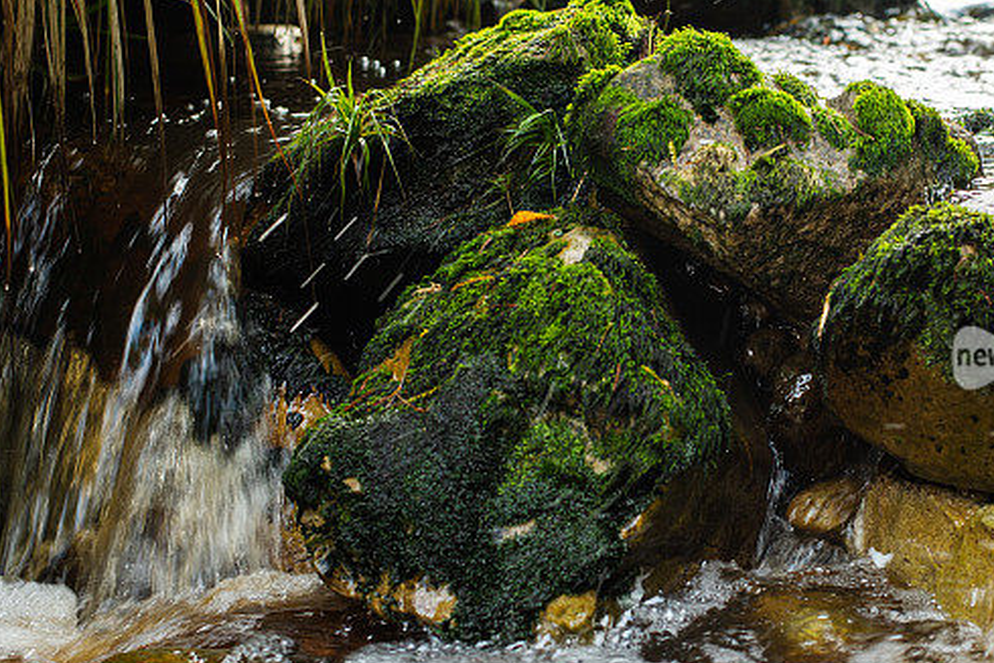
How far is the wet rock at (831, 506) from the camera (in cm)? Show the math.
Endpoints: (788, 506), (859, 506)
Actual size ≈ 18.3 cm
Apparent size = 859 - 788 = 71 px
Focal length ≈ 1240 px
Distance = focal length × actual size / apparent size = 1240 × 18.3 / 71 = 319.6 cm
